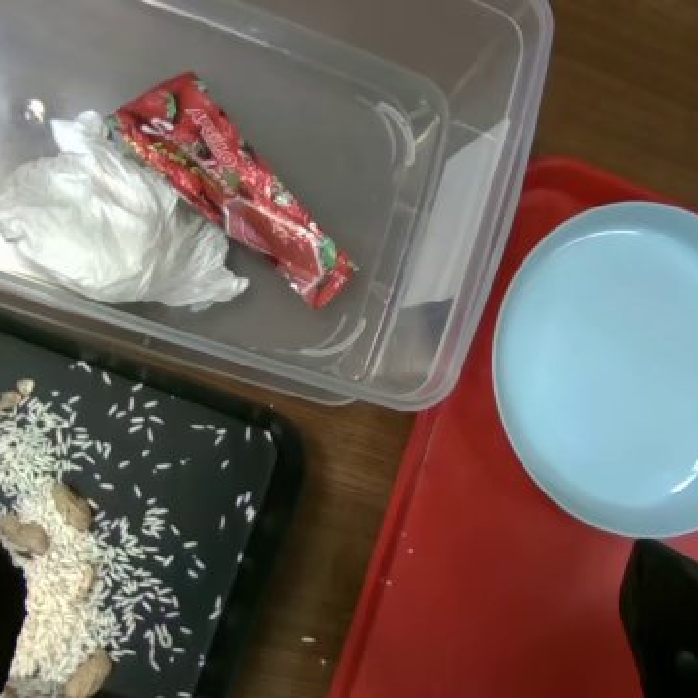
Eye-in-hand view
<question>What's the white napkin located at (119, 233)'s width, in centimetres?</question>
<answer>I'd put it at 6.6cm.</answer>
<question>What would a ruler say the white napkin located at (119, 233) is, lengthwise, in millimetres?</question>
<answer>Probably 100mm.</answer>
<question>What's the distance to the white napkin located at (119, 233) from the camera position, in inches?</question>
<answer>That's 11.0in.</answer>
